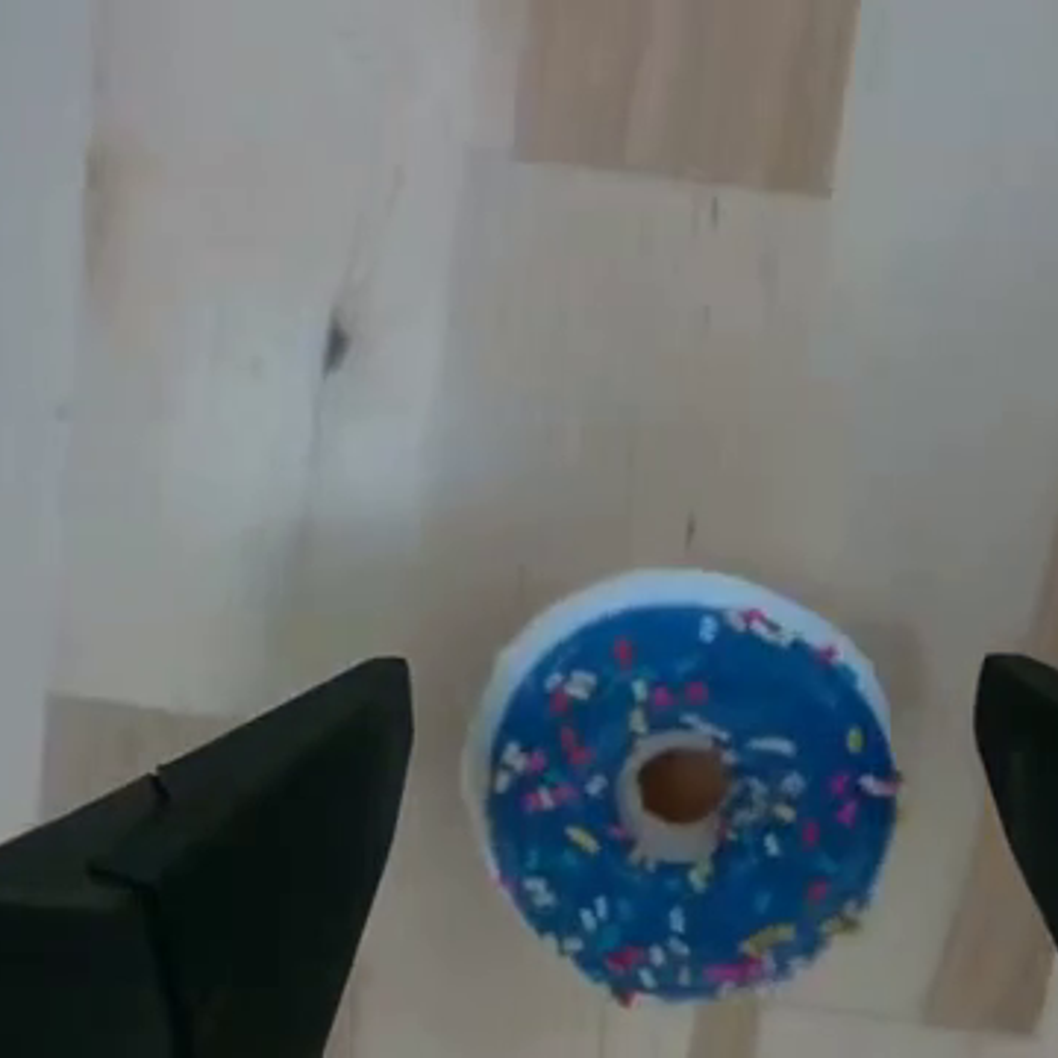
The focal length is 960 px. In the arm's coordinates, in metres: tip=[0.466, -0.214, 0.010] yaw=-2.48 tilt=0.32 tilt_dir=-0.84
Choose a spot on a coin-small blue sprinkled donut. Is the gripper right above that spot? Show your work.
Coin-small blue sprinkled donut: pixel (683, 783)
Going straight down, the gripper lands at: (703, 704)
Gap right in the image ~ -0.002 m
Gap up in the image ~ -0.007 m
Image right, in the arm's axes = (cos(yaw), sin(yaw)) = (cos(-2.48), sin(-2.48)) = (-0.789, -0.614)
Image up, in the arm's axes = (-sin(yaw), cos(yaw)) = (0.614, -0.789)
Move = gap right * image right + gap up * image up = -0.002 * (-0.789, -0.614) + (-0.007) * (0.614, -0.789) = (-0.003, 0.007) m
New position = tip + move = (0.466, -0.214) + (-0.003, 0.007) = (0.463, -0.207) m
Distance to move = sqrt((-0.003)**2 + 0.007**2) = 0.008 m
Lined up (within 0.02 m)? 0.008 < 0.02, so yes
